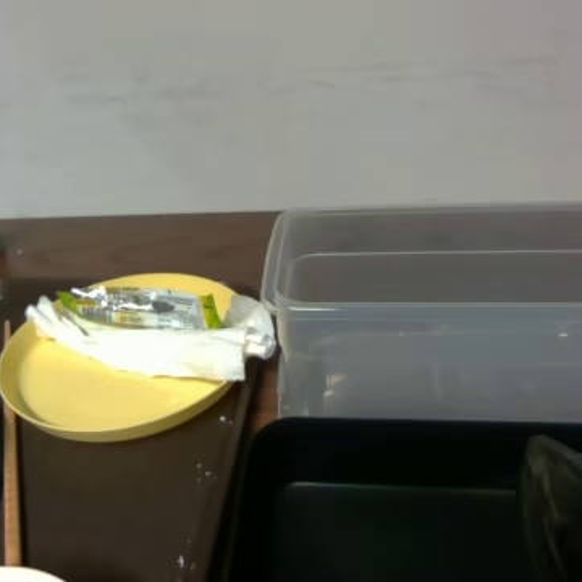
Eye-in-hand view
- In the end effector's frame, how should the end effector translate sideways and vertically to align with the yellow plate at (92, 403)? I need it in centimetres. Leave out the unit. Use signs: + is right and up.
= (-11.0, -14.8)
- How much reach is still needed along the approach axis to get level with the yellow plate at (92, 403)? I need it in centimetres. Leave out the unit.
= 22.0
